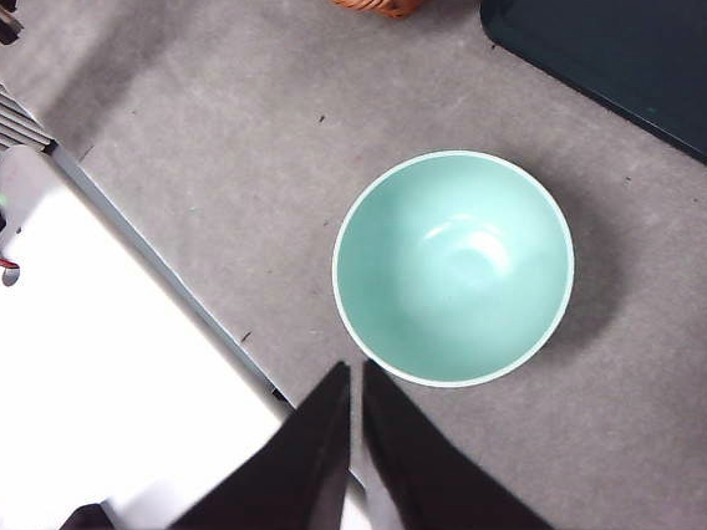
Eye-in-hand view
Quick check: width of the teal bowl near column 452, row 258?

My estimate is 11.9cm.

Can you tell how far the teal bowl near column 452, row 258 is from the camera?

Somewhere near 33.4cm.

